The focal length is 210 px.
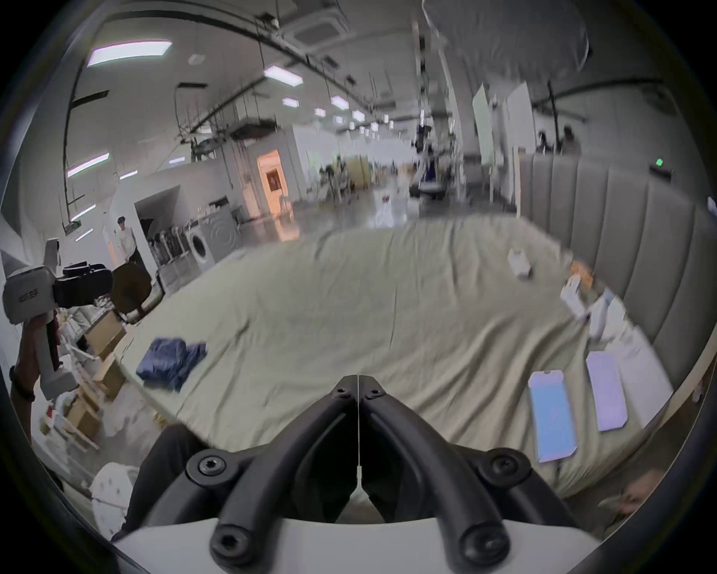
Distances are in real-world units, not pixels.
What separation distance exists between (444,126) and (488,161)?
3774 millimetres

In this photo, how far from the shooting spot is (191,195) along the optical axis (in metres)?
5.145

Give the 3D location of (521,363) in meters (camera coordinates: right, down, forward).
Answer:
(0.288, 0.134, 0.287)

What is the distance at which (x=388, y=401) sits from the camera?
0.268 ft

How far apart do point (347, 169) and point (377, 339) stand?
753.4 cm

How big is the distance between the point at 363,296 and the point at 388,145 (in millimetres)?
7390

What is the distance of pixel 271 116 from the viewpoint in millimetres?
5495

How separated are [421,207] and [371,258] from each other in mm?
2715

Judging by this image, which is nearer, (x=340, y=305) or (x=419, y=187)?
(x=340, y=305)

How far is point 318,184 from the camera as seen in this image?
20.981ft

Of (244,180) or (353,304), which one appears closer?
(353,304)

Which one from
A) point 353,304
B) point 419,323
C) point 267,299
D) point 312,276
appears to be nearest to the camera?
point 419,323

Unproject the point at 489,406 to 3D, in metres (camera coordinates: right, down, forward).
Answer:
(0.199, 0.181, 0.250)

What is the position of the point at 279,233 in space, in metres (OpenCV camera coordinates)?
(-1.676, -1.131, 4.195)

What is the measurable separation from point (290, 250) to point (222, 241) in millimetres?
2135

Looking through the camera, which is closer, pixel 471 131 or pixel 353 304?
pixel 353 304

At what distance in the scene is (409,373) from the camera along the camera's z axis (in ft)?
1.128

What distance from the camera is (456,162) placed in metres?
3.290

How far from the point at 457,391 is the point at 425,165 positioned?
4.115 m

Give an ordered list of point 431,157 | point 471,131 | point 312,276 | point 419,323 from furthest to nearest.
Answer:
point 471,131 > point 431,157 > point 312,276 > point 419,323

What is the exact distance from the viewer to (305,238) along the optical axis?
47.10 inches

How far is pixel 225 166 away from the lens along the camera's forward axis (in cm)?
590.6

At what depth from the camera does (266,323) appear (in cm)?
54.5
